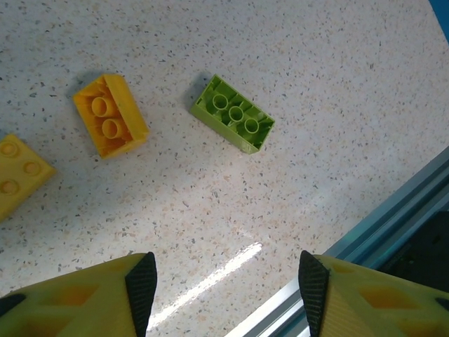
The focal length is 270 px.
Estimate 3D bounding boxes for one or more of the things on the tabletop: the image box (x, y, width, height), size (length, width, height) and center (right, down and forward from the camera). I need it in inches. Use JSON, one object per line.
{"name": "yellow toy brick", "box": [73, 74, 76, 85], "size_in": [2.0, 1.4, 1.4], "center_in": [-3.0, -1.3, 7.4]}
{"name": "green toy brick", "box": [191, 75, 83, 79], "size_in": [2.5, 1.4, 1.0], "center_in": [0.2, -1.6, 9.0]}

